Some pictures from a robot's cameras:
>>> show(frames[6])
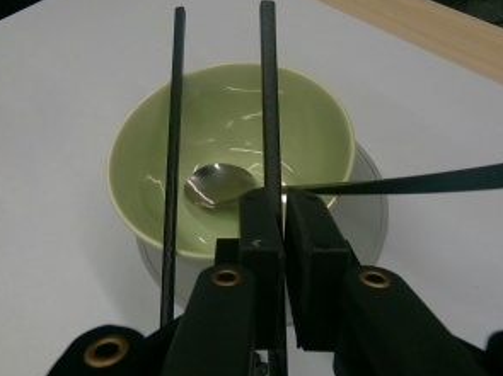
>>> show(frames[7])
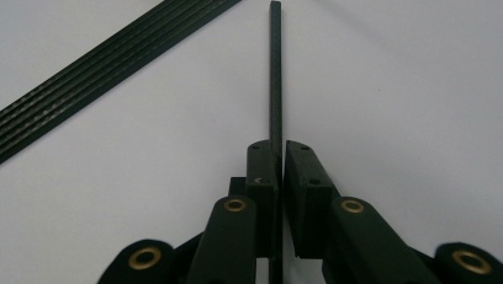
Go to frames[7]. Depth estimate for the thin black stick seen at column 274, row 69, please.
136 millimeters

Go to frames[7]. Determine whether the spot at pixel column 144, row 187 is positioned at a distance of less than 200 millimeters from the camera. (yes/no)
yes

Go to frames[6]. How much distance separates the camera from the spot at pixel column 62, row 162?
279 millimeters

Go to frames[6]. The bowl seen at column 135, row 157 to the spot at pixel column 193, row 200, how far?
44 millimeters

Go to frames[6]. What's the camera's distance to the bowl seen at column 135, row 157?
202 millimeters

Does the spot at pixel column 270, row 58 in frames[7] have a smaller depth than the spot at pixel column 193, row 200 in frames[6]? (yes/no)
yes

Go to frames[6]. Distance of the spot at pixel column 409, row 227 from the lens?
226 millimeters

